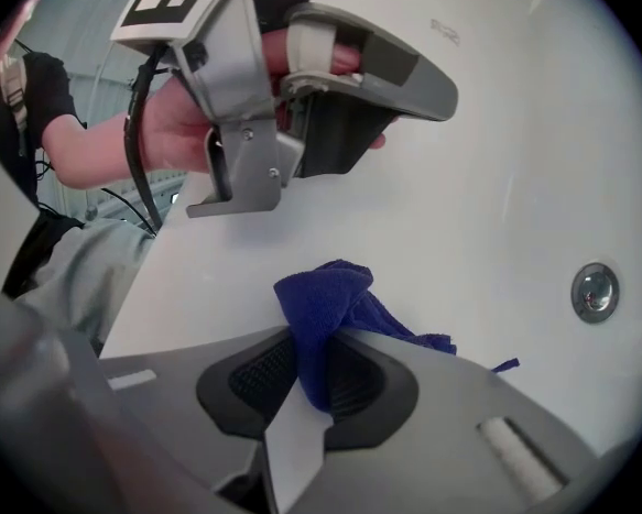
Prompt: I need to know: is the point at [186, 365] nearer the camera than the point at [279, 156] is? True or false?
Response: True.

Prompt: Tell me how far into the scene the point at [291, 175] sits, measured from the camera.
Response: 8.9 cm.

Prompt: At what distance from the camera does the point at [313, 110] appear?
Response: 7.7 cm.

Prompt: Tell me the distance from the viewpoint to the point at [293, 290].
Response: 10.4 cm.

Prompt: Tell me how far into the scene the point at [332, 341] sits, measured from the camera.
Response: 9.4 cm.

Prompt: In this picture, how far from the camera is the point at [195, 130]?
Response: 6.5 cm.

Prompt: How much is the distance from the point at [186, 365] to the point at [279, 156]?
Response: 10.7 cm.

